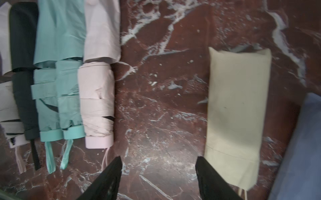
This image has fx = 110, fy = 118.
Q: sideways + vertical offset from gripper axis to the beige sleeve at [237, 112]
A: 9.9 centimeters right, 1.0 centimeters up
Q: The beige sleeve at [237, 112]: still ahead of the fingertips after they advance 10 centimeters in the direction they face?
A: No
